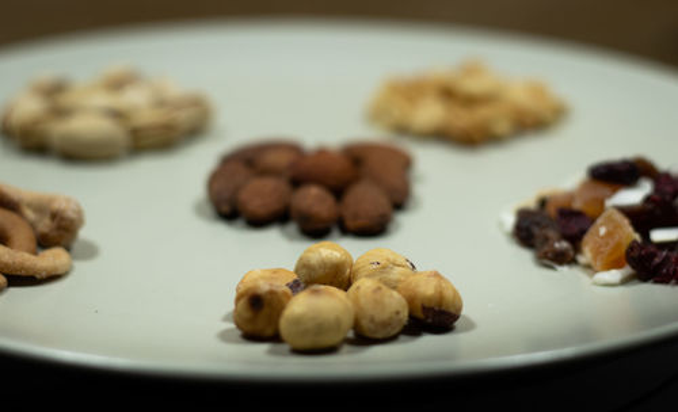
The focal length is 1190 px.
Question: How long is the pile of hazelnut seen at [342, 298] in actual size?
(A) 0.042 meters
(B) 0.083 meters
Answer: (A) 0.042 meters

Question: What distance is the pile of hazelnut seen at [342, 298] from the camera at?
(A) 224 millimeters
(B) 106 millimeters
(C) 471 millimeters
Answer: (A) 224 millimeters

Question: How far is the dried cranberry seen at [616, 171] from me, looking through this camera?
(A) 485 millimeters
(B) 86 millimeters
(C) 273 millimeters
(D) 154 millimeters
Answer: (C) 273 millimeters

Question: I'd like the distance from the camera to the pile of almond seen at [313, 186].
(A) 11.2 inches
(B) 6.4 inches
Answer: (A) 11.2 inches

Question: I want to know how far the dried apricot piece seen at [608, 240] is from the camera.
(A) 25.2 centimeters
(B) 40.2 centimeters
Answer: (A) 25.2 centimeters

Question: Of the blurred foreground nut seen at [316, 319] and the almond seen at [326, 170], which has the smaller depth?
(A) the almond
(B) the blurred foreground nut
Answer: (B) the blurred foreground nut

